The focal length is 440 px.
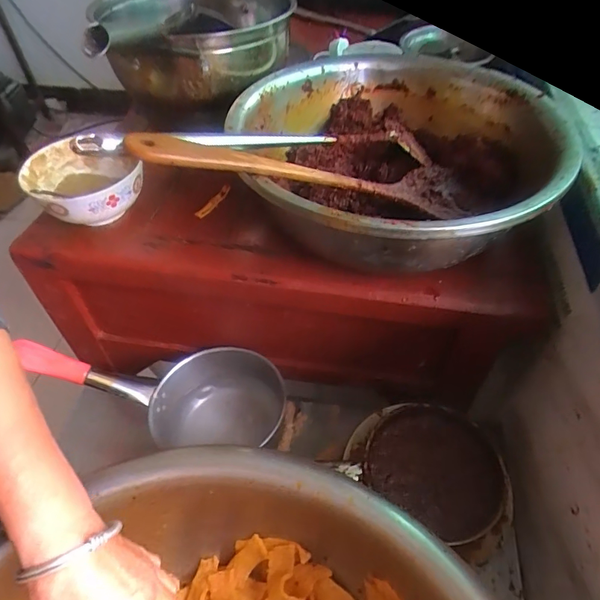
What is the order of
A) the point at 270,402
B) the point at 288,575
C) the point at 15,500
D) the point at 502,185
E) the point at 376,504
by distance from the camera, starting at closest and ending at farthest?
the point at 15,500 < the point at 376,504 < the point at 288,575 < the point at 502,185 < the point at 270,402

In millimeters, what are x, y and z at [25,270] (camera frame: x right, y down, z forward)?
(-338, -37, 543)

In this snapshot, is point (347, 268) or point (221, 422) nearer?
point (347, 268)

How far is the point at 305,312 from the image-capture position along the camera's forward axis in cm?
51.2

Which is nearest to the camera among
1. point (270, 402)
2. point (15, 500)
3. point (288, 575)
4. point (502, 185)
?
point (15, 500)

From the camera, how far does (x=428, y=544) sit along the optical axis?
360mm

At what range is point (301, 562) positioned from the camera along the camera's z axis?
0.46 m

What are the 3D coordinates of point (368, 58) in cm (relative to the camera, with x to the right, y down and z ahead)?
(9.2, -32.5, 59.3)

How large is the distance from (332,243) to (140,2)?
21.82 inches

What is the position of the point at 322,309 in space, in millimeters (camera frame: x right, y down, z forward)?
(26, 11, 500)

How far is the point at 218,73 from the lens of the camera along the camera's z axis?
533mm

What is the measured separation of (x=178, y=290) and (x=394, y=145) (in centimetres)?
30.7

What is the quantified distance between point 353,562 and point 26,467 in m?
0.31

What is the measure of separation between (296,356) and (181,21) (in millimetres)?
473

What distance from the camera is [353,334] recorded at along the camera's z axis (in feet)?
1.74

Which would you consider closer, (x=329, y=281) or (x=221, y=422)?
(x=329, y=281)

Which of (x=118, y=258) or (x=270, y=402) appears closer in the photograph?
(x=118, y=258)

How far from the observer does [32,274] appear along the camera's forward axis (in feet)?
1.80

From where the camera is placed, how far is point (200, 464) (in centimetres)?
42.0

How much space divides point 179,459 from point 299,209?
263 millimetres

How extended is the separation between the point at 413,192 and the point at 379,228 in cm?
16.3

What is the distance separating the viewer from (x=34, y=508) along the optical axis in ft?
1.00

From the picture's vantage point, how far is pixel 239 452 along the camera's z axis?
42.8 centimetres
